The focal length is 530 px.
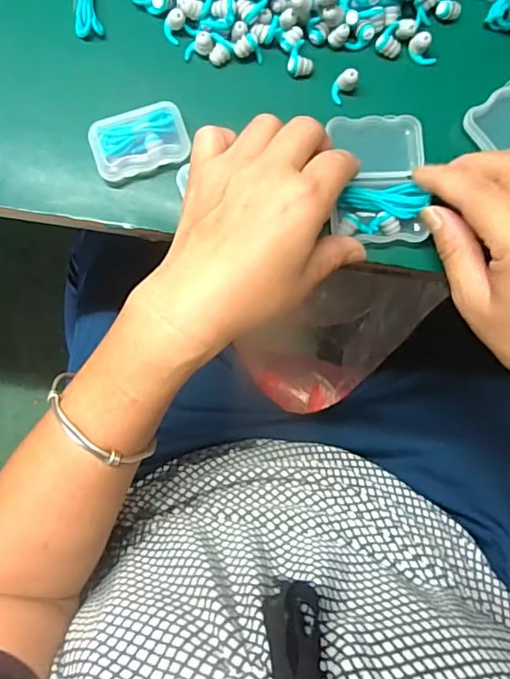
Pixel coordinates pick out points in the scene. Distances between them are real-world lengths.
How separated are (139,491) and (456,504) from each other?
0.815 ft

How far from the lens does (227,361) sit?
492 millimetres

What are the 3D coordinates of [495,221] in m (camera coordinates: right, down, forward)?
(0.112, -0.057, 0.265)

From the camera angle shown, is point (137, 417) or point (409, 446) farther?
point (409, 446)

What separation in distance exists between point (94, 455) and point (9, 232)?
86.5 cm

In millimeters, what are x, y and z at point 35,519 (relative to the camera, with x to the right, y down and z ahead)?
(-108, 87, 252)

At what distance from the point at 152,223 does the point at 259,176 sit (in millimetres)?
81

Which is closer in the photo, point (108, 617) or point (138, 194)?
point (108, 617)

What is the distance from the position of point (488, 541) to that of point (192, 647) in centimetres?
28.3

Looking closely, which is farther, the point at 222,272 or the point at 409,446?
the point at 409,446

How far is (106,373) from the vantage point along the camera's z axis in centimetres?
24.8

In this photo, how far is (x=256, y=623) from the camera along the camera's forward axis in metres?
0.258

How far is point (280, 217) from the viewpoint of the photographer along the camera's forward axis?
23.9 cm

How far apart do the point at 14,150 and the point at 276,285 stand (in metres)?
0.182

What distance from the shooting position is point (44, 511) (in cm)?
25.2

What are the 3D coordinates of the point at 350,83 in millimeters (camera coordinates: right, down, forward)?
(55, -152, 309)

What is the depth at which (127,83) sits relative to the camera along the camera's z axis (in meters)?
0.304

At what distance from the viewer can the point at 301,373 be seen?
566mm

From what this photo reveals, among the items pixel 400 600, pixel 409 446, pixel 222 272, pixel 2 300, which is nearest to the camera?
pixel 222 272

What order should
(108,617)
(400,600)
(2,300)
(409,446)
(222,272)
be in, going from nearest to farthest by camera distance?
(222,272) → (108,617) → (400,600) → (409,446) → (2,300)

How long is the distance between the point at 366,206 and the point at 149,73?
155 mm

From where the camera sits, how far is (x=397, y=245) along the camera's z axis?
317mm

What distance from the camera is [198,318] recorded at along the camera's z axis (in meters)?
0.237
